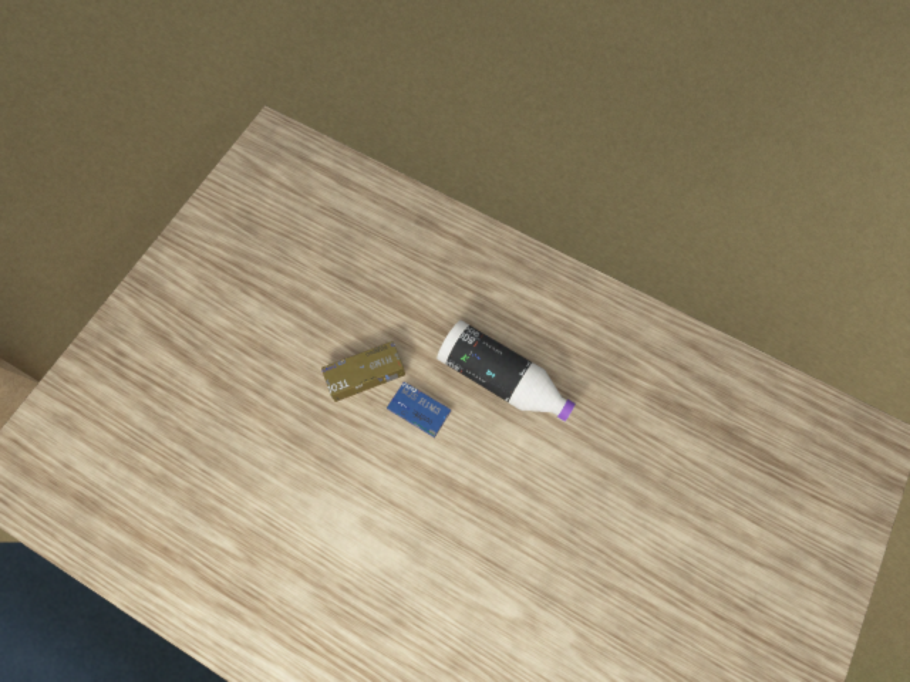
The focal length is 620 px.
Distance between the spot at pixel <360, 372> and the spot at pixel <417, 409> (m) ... 0.10 m
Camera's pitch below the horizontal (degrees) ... 71 degrees
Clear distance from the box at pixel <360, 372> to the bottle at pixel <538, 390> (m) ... 0.05 m
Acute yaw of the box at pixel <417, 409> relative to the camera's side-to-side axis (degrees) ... 31 degrees
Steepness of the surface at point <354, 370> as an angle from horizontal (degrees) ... 0 degrees
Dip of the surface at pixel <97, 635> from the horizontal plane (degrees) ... 90 degrees
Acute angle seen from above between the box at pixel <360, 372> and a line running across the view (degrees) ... 22 degrees
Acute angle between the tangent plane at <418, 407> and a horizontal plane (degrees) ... 0 degrees
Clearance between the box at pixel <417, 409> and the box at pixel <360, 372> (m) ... 0.01 m
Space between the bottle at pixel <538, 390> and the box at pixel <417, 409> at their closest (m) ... 0.05 m
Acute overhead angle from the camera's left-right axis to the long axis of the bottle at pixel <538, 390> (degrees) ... 32 degrees
